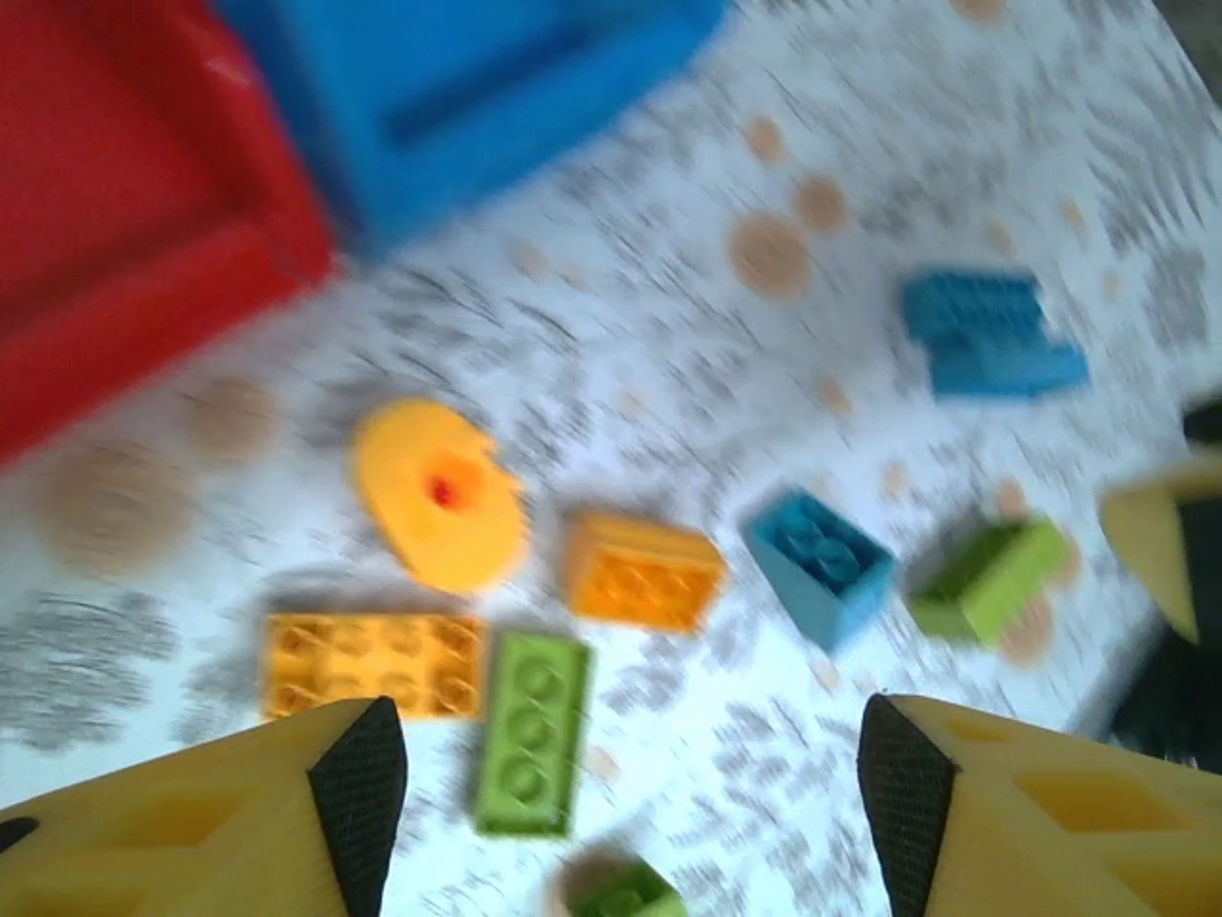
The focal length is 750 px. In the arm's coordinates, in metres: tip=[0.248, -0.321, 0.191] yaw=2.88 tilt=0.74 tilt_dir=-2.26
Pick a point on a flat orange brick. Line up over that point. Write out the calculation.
Flat orange brick: pixel (373, 661)
Going straight down, the gripper lands at: (458, 666)
Gap right in the picture ~ -0.025 m
Gap up in the picture ~ 0.002 m
Picture right, in the arm's axes = (cos(yaw), sin(yaw)) = (cos(2.88), sin(2.88)) = (-0.966, 0.259)
Picture up, in the arm's axes = (-sin(yaw), cos(yaw)) = (-0.259, -0.966)
Move = gap right * picture right + gap up * picture up = -0.025 * (-0.966, 0.259) + 0.002 * (-0.259, -0.966) = (0.024, -0.008) m
Target = tip + move = (0.248, -0.321) + (0.024, -0.008) = (0.272, -0.329) m
Distance to move = sqrt(0.024**2 + (-0.008)**2) = 0.025 m
Lined up already (within 0.02 m)? 0.025 >= 0.02, so no
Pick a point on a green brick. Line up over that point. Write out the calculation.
Green brick: pixel (529, 730)
Going straight down, the gripper lands at: (458, 666)
Gap right in the picture ~ 0.026 m
Gap up in the picture ~ -0.022 m
Picture right, in the arm's axes = (cos(yaw), sin(yaw)) = (cos(2.88), sin(2.88)) = (-0.966, 0.259)
Picture up, in the arm's axes = (-sin(yaw), cos(yaw)) = (-0.259, -0.966)
Move = gap right * picture right + gap up * picture up = 0.026 * (-0.966, 0.259) + (-0.022) * (-0.259, -0.966) = (-0.019, 0.028) m
Target = tip + move = (0.248, -0.321) + (-0.019, 0.028) = (0.229, -0.293) m
Distance to move = sqrt((-0.019)**2 + 0.028**2) = 0.034 m
Lined up already (within 0.02 m)? 0.034 >= 0.02, so no
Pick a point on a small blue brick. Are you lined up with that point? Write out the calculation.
Small blue brick: pixel (820, 562)
Going straight down, the gripper lands at: (458, 666)
Gap right in the picture ~ 0.133 m
Gap up in the picture ~ 0.033 m
Picture right, in the arm's axes = (cos(yaw), sin(yaw)) = (cos(2.88), sin(2.88)) = (-0.966, 0.259)
Picture up, in the arm's axes = (-sin(yaw), cos(yaw)) = (-0.259, -0.966)
Move = gap right * picture right + gap up * picture up = 0.133 * (-0.966, 0.259) + 0.033 * (-0.259, -0.966) = (-0.137, 0.003) m
Target = tip + move = (0.248, -0.321) + (-0.137, 0.003) = (0.111, -0.318) m
Distance to move = sqrt((-0.137)**2 + 0.003**2) = 0.137 m
Lined up (within 0.02 m)? 0.137 >= 0.02, so no
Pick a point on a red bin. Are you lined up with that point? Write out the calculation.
Red bin: pixel (115, 213)
Going straight down, the gripper lands at: (458, 666)
Gap right in the picture ~ -0.111 m
Gap up in the picture ~ 0.142 m
Picture right, in the arm's axes = (cos(yaw), sin(yaw)) = (cos(2.88), sin(2.88)) = (-0.966, 0.259)
Picture up, in the arm's axes = (-sin(yaw), cos(yaw)) = (-0.259, -0.966)
Move = gap right * picture right + gap up * picture up = -0.111 * (-0.966, 0.259) + 0.142 * (-0.259, -0.966) = (0.070, -0.166) m
Target = tip + move = (0.248, -0.321) + (0.070, -0.166) = (0.318, -0.487) m
Distance to move = sqrt(0.070**2 + (-0.166)**2) = 0.180 m
Lined up (within 0.02 m)? 0.180 >= 0.02, so no
